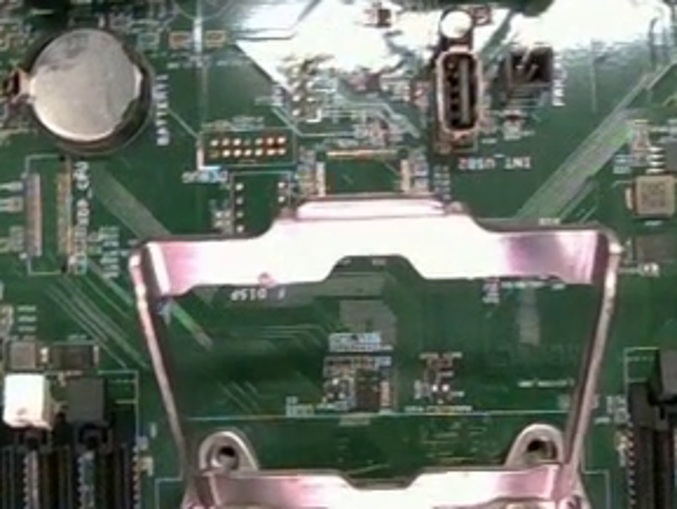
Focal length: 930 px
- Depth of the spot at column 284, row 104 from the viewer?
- 168 millimetres
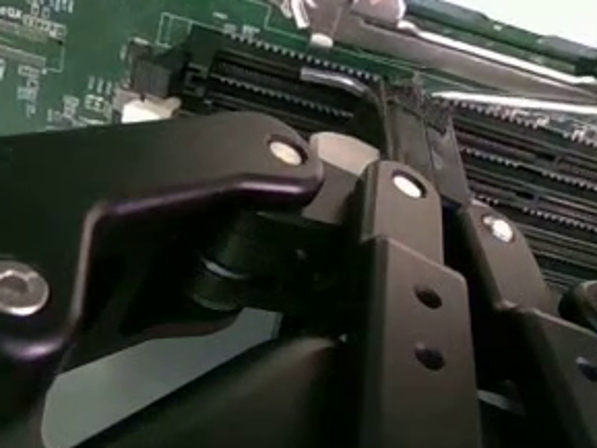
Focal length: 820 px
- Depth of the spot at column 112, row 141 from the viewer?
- 101 millimetres
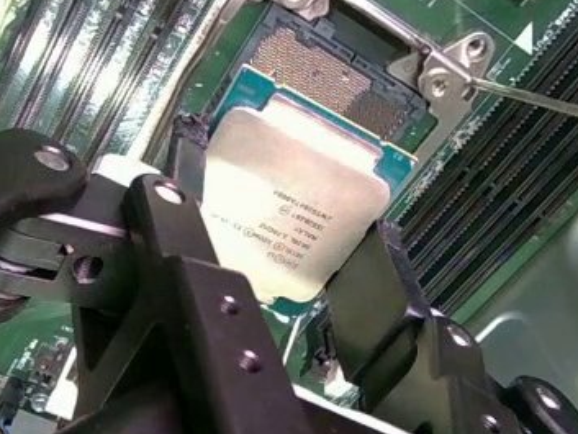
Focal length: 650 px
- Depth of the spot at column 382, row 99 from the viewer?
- 180 millimetres
